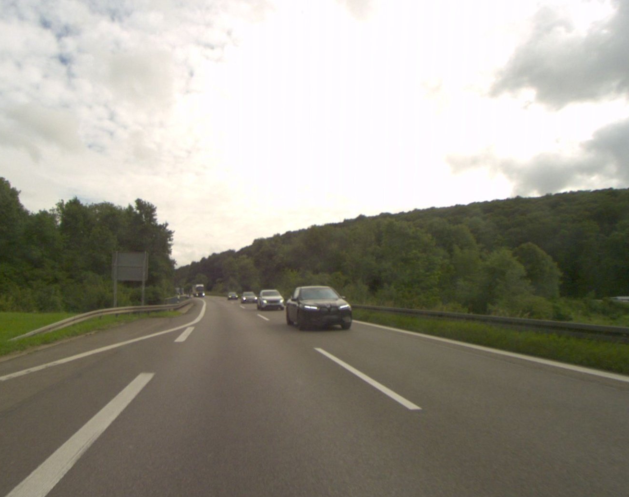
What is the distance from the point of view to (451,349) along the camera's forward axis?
1170 centimetres

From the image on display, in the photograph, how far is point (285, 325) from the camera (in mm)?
19579

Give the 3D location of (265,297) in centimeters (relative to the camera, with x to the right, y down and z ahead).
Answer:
(-448, 418, 3663)

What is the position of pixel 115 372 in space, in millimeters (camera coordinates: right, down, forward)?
(-4323, 2655, 8582)

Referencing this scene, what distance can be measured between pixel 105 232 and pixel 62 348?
48331 millimetres

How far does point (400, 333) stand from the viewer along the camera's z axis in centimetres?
1563

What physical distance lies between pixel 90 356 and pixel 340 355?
6624mm

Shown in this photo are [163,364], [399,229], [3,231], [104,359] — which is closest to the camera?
[163,364]

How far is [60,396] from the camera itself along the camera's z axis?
6.40 metres

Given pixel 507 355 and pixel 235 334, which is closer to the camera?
pixel 507 355

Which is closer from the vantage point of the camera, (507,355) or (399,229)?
(507,355)

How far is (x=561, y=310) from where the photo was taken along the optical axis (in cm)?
6265

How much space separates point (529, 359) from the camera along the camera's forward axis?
10.2 m

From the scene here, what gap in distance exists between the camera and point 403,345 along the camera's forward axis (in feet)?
41.2

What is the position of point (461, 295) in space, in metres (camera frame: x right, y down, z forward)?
(24.50, 8.60, 83.13)

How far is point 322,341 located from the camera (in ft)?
44.4

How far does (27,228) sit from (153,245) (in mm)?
24002

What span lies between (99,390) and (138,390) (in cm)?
71

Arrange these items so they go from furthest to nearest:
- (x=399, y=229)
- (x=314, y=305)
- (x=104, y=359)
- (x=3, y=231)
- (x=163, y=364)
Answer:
(x=399, y=229), (x=3, y=231), (x=314, y=305), (x=104, y=359), (x=163, y=364)

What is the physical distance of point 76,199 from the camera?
68768 mm

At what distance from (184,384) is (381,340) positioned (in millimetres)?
7587

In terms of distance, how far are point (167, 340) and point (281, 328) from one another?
5482mm

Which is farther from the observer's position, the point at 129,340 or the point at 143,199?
the point at 143,199
